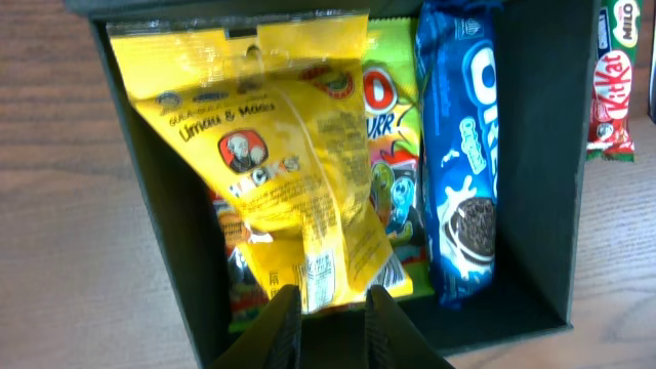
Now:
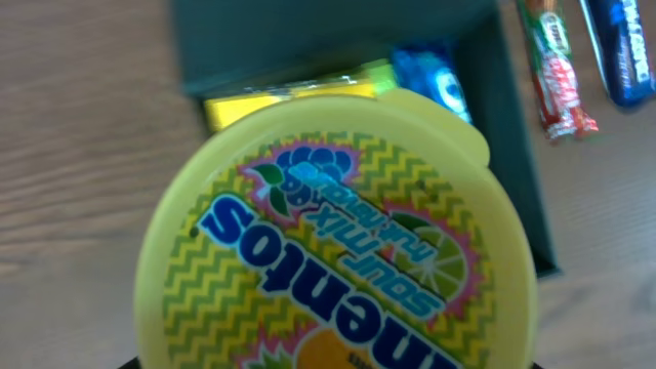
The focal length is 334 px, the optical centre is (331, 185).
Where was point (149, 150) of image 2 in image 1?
[51, 86]
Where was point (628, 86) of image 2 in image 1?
out of view
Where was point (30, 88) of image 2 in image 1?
out of view
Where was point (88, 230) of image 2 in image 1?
out of view
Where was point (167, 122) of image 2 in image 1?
[83, 49]
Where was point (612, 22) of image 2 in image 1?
out of view
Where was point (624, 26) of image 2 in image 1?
out of view
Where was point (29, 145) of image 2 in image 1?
out of view
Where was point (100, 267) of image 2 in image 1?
out of view
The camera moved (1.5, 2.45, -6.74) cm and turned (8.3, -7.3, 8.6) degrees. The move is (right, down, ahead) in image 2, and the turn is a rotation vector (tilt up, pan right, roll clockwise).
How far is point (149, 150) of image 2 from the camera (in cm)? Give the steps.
Match in image 1: (51, 86)
Lens distortion: small
Without the rotation = (51, 86) rotated by (-8.3, 7.3, -8.6) degrees = (115, 178)
Disparity in x = 115 - 149 = -34 px
Pixels from centre = 115 - 331 = -216 px
Depth = (focal length · move right - pixels from centre · move ahead) / disparity = (334 · 1.5 - (-216) · (-6.74)) / (-34) = (501 - 1455.84) / (-34) = -954.84 / (-34) = 28.1 cm
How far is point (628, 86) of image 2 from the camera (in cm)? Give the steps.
Match in image 1: out of view, so can't triangulate
Depth ≈ 26.6 cm
